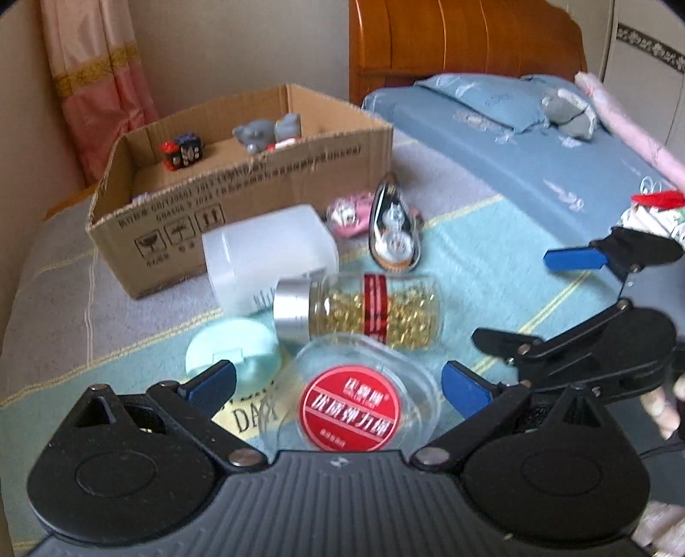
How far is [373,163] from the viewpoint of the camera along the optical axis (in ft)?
0.835

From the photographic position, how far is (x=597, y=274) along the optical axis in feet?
0.767

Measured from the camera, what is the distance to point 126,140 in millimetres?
314

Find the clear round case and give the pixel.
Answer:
[355,403]

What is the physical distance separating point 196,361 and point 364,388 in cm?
10.2

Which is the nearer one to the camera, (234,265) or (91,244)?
(234,265)

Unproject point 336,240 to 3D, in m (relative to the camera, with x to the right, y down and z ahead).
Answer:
(-0.002, -0.039, 0.261)

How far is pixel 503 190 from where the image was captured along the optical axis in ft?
1.975

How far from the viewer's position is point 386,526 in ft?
0.136

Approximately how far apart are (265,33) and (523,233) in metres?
1.051

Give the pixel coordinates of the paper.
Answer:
[253, 414]

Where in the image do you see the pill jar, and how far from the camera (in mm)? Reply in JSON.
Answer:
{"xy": [360, 311], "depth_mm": 166}

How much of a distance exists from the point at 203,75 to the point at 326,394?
110.6 cm

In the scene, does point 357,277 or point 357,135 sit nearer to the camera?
point 357,277

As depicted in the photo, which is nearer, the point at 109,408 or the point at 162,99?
the point at 109,408

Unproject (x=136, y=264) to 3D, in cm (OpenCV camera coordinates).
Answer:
(-14.8, -1.7, 20.0)

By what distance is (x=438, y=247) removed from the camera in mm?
256

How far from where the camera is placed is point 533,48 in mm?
1015

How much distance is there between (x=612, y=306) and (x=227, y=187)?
0.248m

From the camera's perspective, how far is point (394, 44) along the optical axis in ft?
2.754
